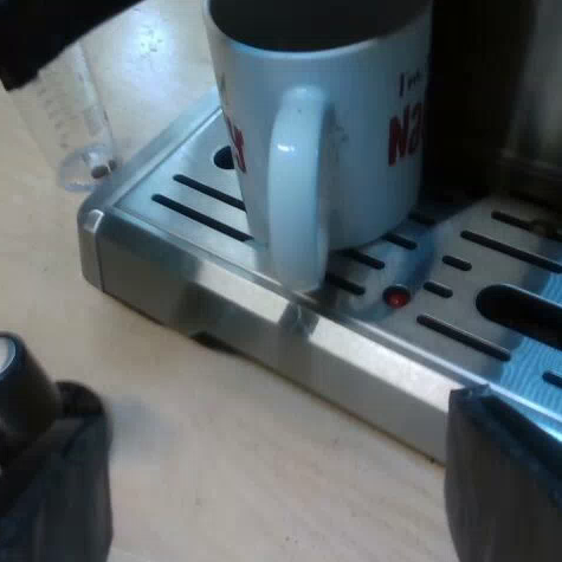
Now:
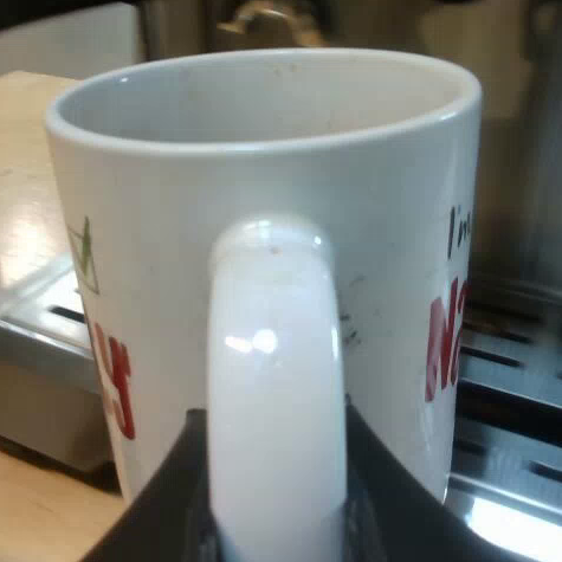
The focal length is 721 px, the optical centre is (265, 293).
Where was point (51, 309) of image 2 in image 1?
[155, 198]
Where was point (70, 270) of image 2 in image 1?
[170, 153]
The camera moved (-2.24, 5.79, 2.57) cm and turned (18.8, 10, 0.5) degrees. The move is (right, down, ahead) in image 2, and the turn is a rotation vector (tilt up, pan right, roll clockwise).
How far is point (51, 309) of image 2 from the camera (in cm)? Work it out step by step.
Match in image 1: (155, 198)
Lens distortion: small
Without the rotation = (155, 198) rotated by (-18.8, -10, -0.5) degrees = (18, 440)
Shift in y = 440 - 309 = 131 px
Pixels from centre = 440 - 293 = 147 px
Depth = (focal length × move down - pixels from centre × move ahead) / shift = (721 × 5.79 - 147 × 2.57) / 131 = (4174.59 - 377.79) / 131 = 3796.8 / 131 = 29.0 cm
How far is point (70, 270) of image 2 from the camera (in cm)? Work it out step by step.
Match in image 1: (170, 153)
Lens distortion: small
Without the rotation = (170, 153) rotated by (-18.8, -10, -0.5) degrees = (38, 393)
Shift in y = 393 - 270 = 123 px
Pixels from centre = 393 - 293 = 100 px
Depth = (focal length × move down - pixels from centre × move ahead) / shift = (721 × 5.79 - 100 × 2.57) / 123 = (4174.59 - 257) / 123 = 3917.59 / 123 = 31.9 cm
